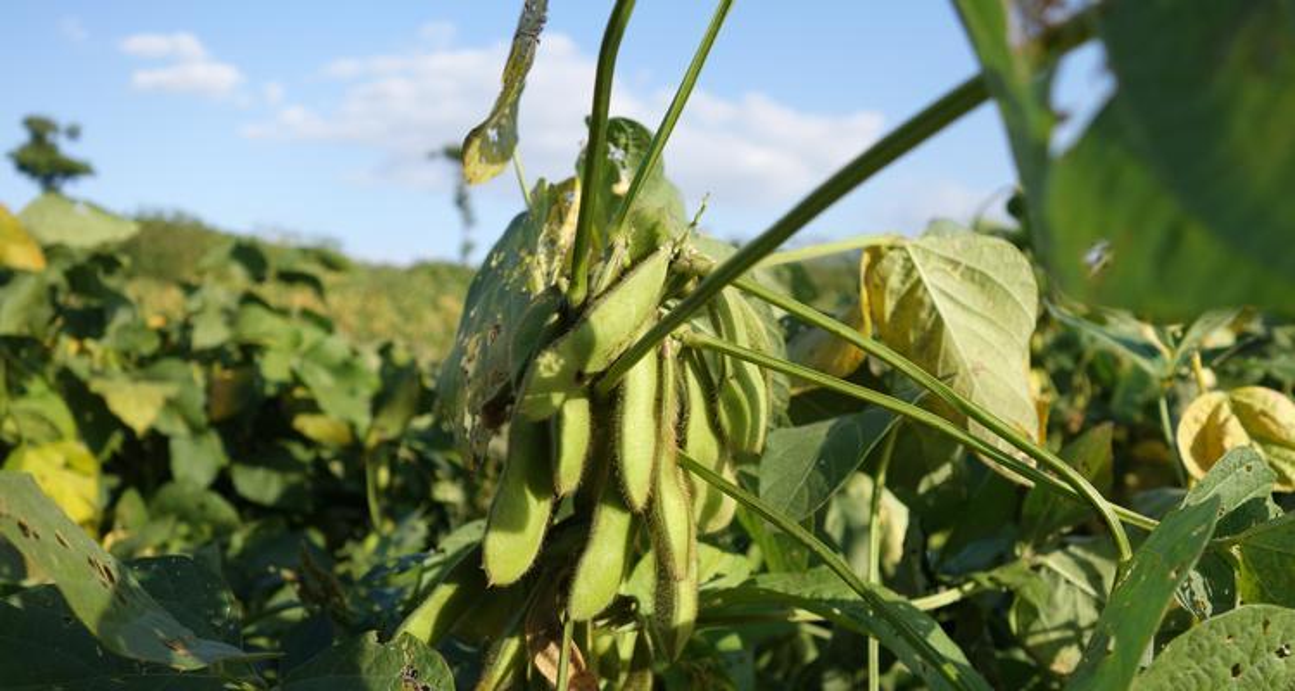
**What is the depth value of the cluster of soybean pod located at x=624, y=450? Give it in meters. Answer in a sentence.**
In this image, the depth of the cluster of soybean pod located at x=624, y=450 is roughly 0.440 meters.

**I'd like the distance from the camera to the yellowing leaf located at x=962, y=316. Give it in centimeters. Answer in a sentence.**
The distance between the lens and the yellowing leaf located at x=962, y=316 is 58.0 centimeters.

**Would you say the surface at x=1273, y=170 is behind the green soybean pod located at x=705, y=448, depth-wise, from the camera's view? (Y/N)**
N

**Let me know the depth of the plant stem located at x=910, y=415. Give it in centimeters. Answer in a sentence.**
The plant stem located at x=910, y=415 appears at a camera distance of 43.8 centimeters.

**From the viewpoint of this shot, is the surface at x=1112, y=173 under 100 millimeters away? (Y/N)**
N

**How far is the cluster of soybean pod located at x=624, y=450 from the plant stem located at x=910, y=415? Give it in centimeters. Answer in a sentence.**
The cluster of soybean pod located at x=624, y=450 and the plant stem located at x=910, y=415 are 7.0 centimeters apart.

